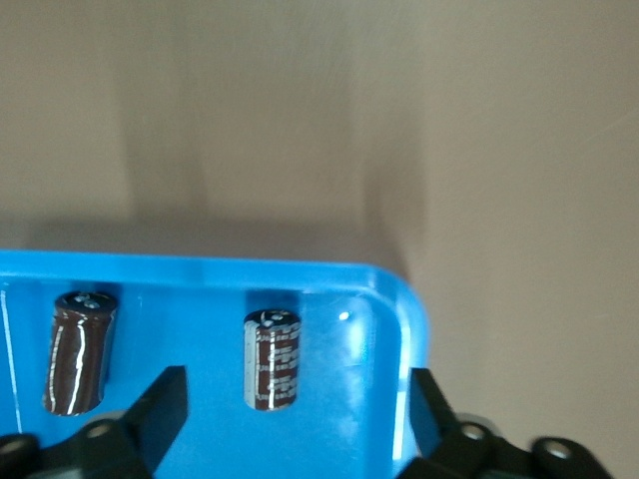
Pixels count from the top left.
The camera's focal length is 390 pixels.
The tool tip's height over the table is 2.3 in.
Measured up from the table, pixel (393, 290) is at 1.3 in.
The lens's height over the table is 8.2 in.
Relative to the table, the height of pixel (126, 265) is 1.3 in.
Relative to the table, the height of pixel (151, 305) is 0.0 in.
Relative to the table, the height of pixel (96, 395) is 0.9 in.
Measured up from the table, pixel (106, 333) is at 0.8 in.
